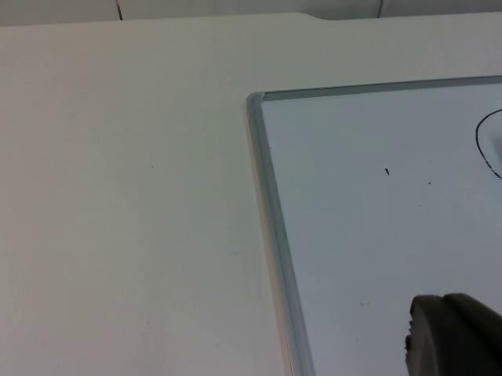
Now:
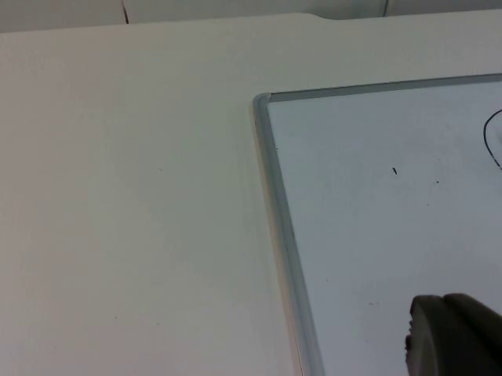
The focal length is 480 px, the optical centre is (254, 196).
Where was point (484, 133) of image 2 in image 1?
[476, 135]
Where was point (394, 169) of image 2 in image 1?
[386, 170]
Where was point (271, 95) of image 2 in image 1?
[265, 94]
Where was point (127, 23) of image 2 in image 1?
[120, 19]
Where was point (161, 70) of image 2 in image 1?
[154, 67]
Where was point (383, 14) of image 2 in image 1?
[378, 15]
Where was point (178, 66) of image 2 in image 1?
[172, 64]
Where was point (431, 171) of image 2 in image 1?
[424, 173]
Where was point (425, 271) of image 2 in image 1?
[416, 272]
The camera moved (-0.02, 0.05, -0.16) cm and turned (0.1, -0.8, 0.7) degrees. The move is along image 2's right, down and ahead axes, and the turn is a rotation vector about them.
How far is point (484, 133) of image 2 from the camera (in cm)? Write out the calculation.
In image 1: (476, 135)
Lens distortion: small
With the camera's turn undone = (476, 135) rotated by (-0.1, 0.8, -0.7) degrees = (483, 133)
Disparity in x = 483 − 484 = -1 px, too small to triangulate
Depth ≈ 55.9 cm
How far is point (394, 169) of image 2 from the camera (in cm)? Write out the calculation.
In image 1: (386, 170)
Lens distortion: small
With the camera's turn undone = (386, 170) rotated by (-0.1, 0.8, -0.7) degrees = (393, 169)
Disparity in x = 393 − 394 = -1 px, too small to triangulate
Depth ≈ 52.2 cm
